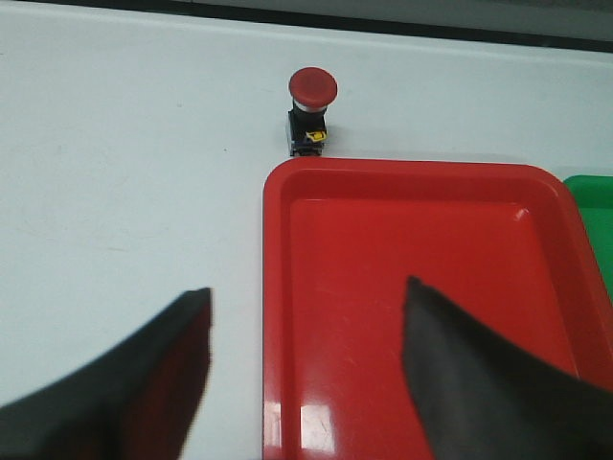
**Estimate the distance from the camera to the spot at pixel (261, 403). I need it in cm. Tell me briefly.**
Maybe 32.6 centimetres.

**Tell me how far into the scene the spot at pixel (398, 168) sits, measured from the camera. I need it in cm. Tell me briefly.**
Roughly 39.7 centimetres from the viewpoint.

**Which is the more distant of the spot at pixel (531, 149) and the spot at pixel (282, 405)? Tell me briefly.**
The spot at pixel (531, 149).

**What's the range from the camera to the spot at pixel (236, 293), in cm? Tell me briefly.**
About 35.9 centimetres.

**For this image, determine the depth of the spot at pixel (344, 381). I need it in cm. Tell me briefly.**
Looks like 33.7 centimetres.

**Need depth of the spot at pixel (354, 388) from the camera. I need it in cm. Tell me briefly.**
Looks like 33.6 centimetres.

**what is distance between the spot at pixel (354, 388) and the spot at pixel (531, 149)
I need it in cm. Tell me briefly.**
Around 29.1 centimetres.

